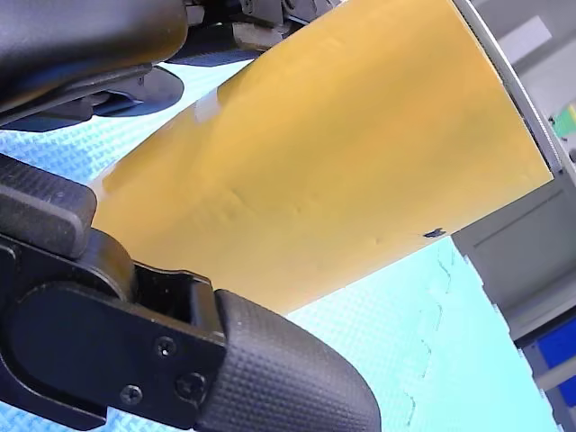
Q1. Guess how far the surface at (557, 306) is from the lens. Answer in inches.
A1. That's 83.4 in.

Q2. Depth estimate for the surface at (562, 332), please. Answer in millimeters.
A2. Maybe 2111 mm.

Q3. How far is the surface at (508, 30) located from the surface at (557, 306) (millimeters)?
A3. I get 1123 mm.

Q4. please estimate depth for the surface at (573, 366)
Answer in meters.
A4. 1.456 m.

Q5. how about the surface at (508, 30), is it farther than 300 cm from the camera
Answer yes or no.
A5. No

